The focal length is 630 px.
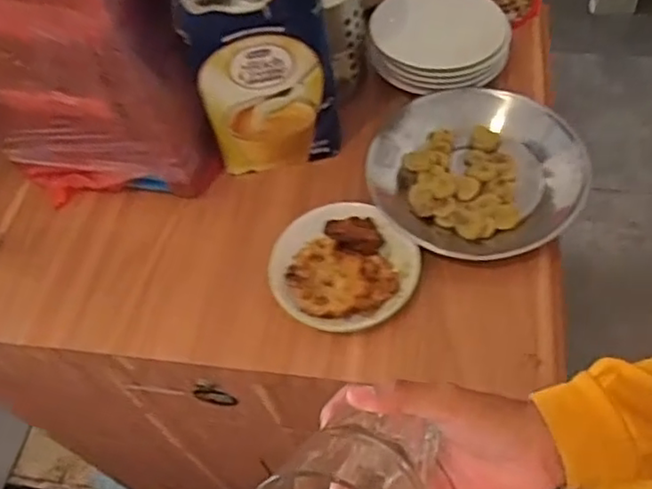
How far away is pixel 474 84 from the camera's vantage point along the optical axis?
2.190 feet

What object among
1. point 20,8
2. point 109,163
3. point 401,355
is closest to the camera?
point 20,8

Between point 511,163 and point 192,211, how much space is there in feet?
1.086

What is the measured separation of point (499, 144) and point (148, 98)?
0.348m

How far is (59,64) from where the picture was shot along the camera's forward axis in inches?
21.29

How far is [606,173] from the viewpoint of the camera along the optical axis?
1.892m

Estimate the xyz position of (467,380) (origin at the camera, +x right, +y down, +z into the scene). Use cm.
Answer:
(12.2, 11.7, 54.8)

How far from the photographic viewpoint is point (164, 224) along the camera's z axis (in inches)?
25.77

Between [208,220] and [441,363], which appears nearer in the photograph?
[441,363]

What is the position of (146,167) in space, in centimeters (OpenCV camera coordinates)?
(-17.8, -7.8, 63.8)

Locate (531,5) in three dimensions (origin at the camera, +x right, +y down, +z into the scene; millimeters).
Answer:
(246, -286, 736)

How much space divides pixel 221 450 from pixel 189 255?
31.2 cm

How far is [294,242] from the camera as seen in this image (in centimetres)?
59.6

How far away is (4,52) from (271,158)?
25.7 centimetres

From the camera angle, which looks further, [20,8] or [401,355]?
[401,355]

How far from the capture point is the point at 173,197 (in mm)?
664

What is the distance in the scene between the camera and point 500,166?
631mm

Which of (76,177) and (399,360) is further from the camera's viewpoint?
(76,177)

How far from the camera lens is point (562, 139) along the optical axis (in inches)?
25.94

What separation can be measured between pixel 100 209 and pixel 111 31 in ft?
0.717

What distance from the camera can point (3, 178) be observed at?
0.726m

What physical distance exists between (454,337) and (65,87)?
16.06 inches

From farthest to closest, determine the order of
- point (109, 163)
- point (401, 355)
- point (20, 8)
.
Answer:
point (109, 163)
point (401, 355)
point (20, 8)
